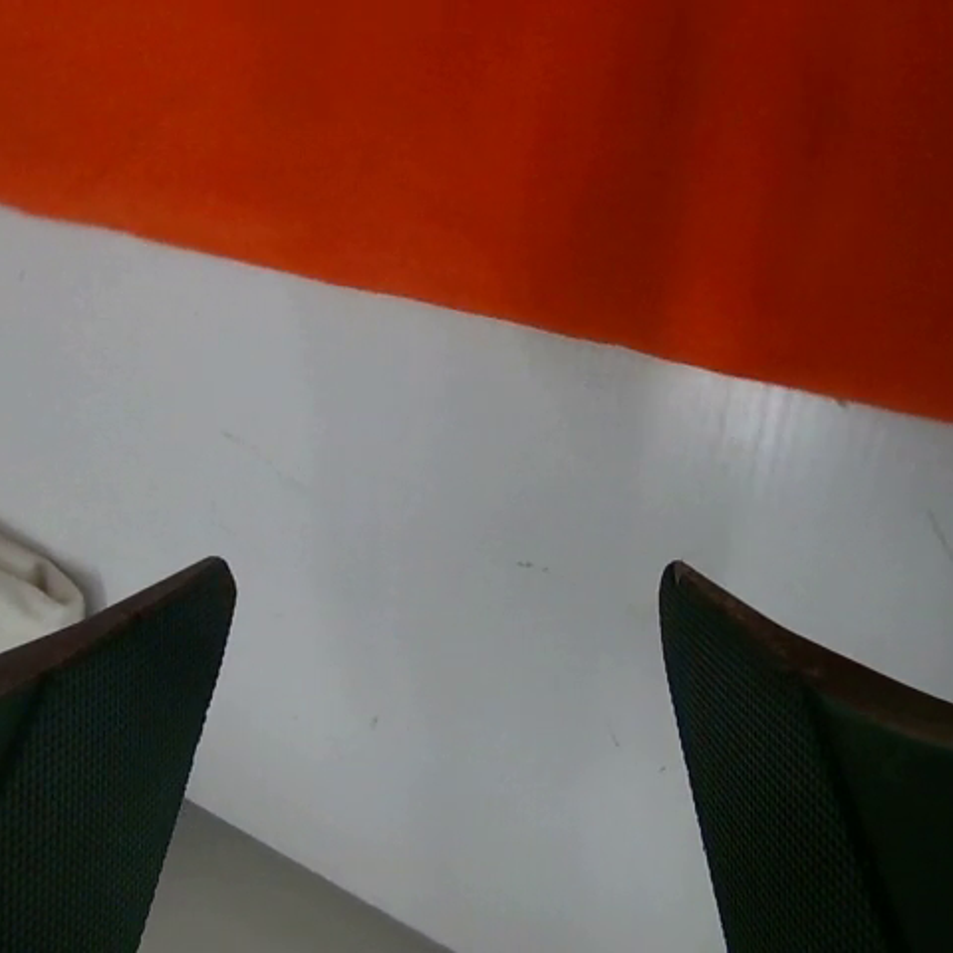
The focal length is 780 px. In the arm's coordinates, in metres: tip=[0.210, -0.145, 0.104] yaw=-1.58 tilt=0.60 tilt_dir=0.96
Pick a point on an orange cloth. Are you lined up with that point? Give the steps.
Orange cloth: at (533, 139)
Going straight down, the gripper lands at: (621, 386)
Gap right in the picture ≈ -0.028 m
Gap up in the picture ≈ 0.063 m
Picture right, in the arm's axes = (cos(yaw), sin(yaw)) = (cos(-1.58), sin(-1.58)) = (-0.009, -1.000)
Picture up, in the arm's axes = (-sin(yaw), cos(yaw)) = (1.000, -0.009)
Move = gap right × picture right + gap up × picture up = -0.028 × (-0.009, -1.000) + 0.063 × (1.000, -0.009) = (0.063, 0.027) m
Goal = tip + move = (0.210, -0.145) + (0.063, 0.027) = (0.273, -0.118) m
Distance to move = √(0.063² + 0.027²) = 0.069 m
Lined up (within 0.02 m)? 0.069 ≥ 0.02, so no
